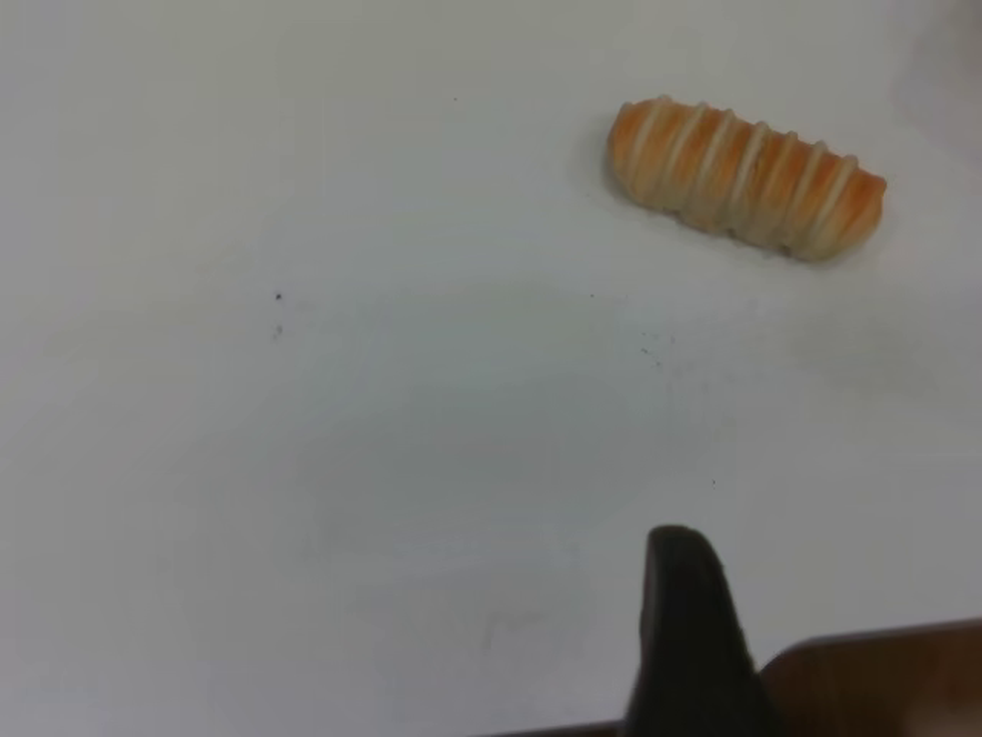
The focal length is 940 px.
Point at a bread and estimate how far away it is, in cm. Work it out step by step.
Location: (783, 192)
Opposite edges: (609, 133), (876, 225)
Size in the image = sqrt((876 - 609)^2 + (225 - 133)^2) = 282 px
True size: about 13.5 cm
Depth = focal length * true size / size in the image = 940 * 13.5 / 282 = 45.0 cm
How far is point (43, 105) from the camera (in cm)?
53.0
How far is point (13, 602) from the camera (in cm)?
38.8
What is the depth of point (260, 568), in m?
0.393
